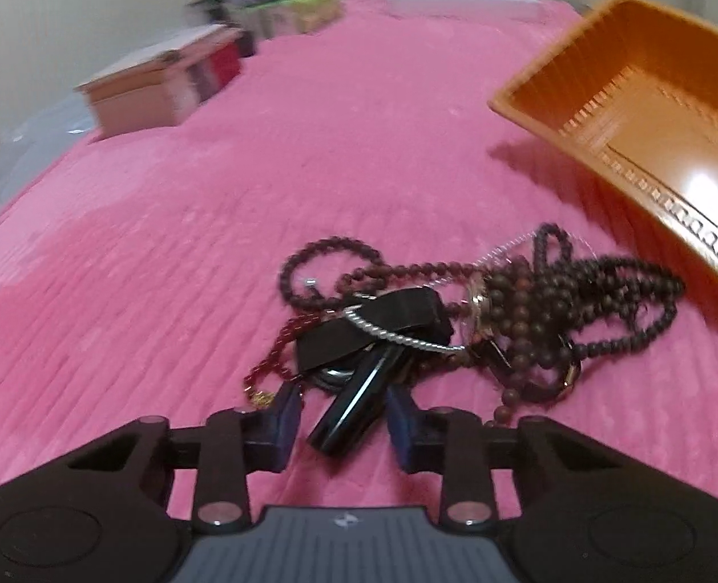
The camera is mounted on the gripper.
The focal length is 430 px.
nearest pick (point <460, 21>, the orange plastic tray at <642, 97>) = the orange plastic tray at <642, 97>
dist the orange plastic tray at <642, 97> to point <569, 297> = 261mm
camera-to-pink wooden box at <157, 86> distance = 459mm
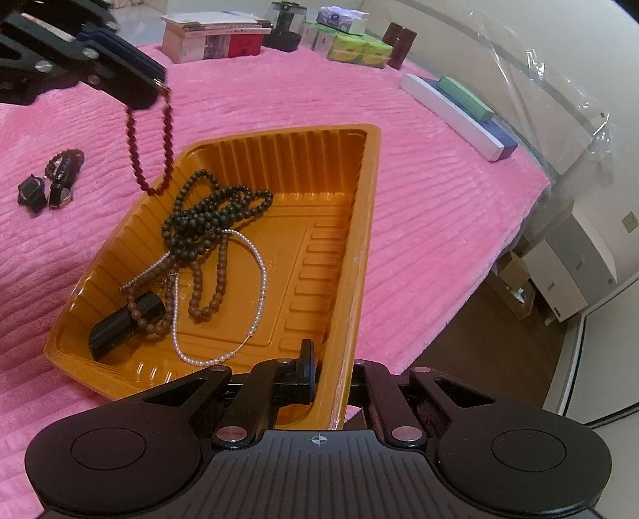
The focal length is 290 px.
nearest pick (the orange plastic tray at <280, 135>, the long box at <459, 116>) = the orange plastic tray
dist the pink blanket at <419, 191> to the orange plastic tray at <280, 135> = 256mm
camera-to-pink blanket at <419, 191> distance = 430mm
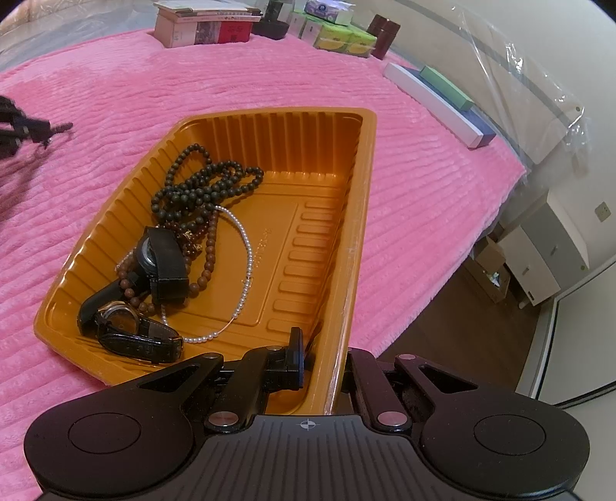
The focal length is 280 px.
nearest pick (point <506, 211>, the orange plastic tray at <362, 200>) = the orange plastic tray at <362, 200>
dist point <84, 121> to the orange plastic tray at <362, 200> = 393mm
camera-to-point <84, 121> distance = 271mm
